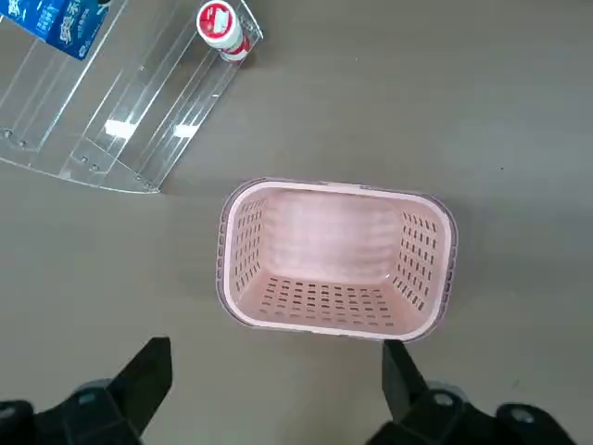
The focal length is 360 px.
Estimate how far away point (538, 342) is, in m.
0.643
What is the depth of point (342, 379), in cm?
67.0
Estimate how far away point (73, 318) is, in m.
0.675
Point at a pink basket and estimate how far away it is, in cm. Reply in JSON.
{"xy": [324, 259], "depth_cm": 63.2}
